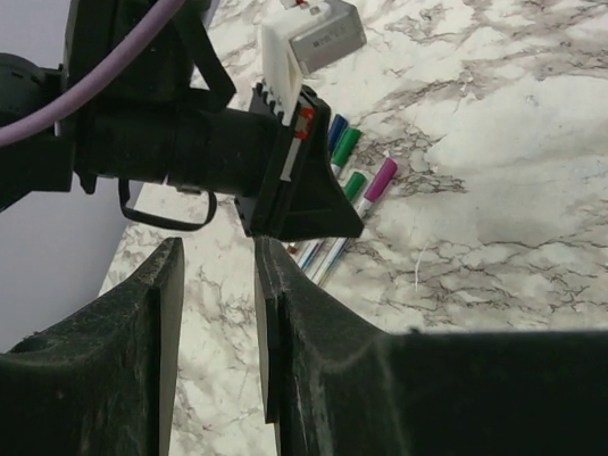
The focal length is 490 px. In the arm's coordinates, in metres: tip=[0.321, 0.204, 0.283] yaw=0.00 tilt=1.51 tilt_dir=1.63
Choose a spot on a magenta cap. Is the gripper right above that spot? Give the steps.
Magenta cap: at (389, 168)
Where the gripper would land: (550, 383)
Offset right in the image ≈ -0.066 m
Offset up in the image ≈ 0.196 m
Image right, in the arm's axes = (cos(yaw), sin(yaw)) = (cos(0.00), sin(0.00)) = (1.000, 0.000)
Image up, in the arm's axes = (-sin(yaw), cos(yaw)) = (0.000, 1.000)
Move = offset right × image right + offset up × image up = -0.066 × (1.000, 0.000) + 0.196 × (0.000, 1.000) = (-0.066, 0.196) m
New position = tip + move = (0.321, 0.204) + (-0.066, 0.196) = (0.255, 0.400) m
Length of the move = √((-0.066)² + 0.196²) = 0.207 m
Lined up (within 0.02 m)? 0.207 ≥ 0.02, so no
